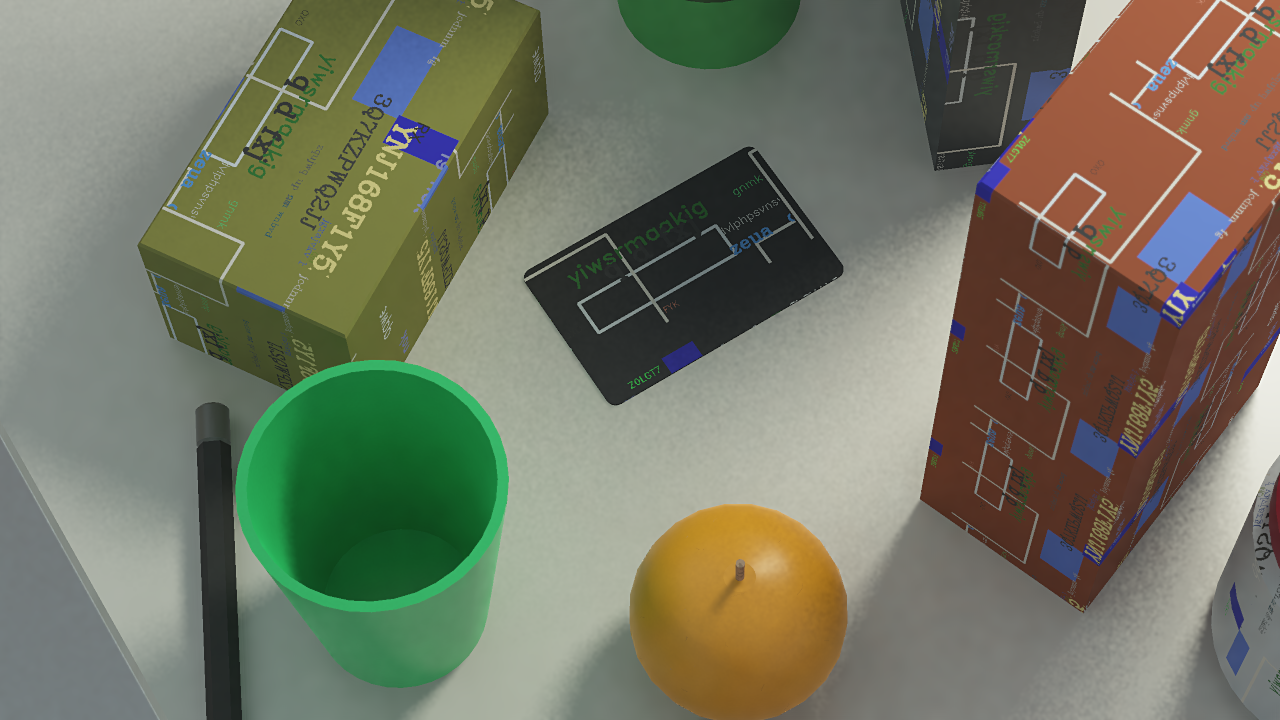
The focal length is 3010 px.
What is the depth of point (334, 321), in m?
0.856
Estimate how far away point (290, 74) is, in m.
0.891
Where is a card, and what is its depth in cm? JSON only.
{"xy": [682, 275], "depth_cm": 93.1}
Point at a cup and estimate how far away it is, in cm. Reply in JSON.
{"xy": [379, 515], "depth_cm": 88.4}
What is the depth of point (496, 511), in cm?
79.9
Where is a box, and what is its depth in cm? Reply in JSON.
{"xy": [1114, 292], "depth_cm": 71.6}
